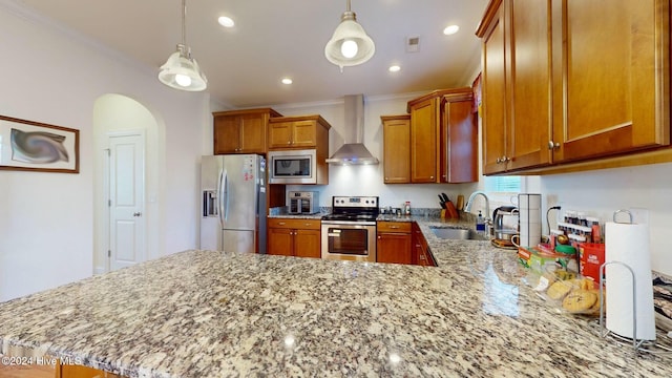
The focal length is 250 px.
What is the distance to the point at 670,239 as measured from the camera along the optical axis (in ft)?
2.53

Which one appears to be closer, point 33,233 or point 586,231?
point 586,231

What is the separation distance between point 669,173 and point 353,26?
4.07 ft

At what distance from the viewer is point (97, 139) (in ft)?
12.0

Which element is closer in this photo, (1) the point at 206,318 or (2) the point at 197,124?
(1) the point at 206,318

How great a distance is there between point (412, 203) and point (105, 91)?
3874 mm

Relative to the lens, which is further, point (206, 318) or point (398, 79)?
point (398, 79)

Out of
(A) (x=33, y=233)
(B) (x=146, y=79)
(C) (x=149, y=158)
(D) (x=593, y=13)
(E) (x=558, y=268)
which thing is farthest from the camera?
(C) (x=149, y=158)

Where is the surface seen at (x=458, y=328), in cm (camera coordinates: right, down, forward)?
(31, 35, 63)

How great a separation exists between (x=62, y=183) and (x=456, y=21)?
146 inches

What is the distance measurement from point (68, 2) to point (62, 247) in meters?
2.00

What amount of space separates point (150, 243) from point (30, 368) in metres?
1.79

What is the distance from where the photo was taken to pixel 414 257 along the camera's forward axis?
2.97m

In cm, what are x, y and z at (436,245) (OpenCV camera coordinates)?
(66, 37, 165)

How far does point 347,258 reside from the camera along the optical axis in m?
3.17

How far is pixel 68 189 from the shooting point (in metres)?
2.25

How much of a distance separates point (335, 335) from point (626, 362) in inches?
23.6

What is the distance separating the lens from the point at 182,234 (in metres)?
3.38

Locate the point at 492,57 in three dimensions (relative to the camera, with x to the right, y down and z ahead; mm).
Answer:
(868, -729, 1389)

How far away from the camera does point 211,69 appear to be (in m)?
2.97

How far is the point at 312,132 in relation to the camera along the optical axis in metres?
3.55

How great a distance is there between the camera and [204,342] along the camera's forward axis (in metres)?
0.56

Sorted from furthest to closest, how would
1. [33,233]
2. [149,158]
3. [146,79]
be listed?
[149,158] > [146,79] > [33,233]
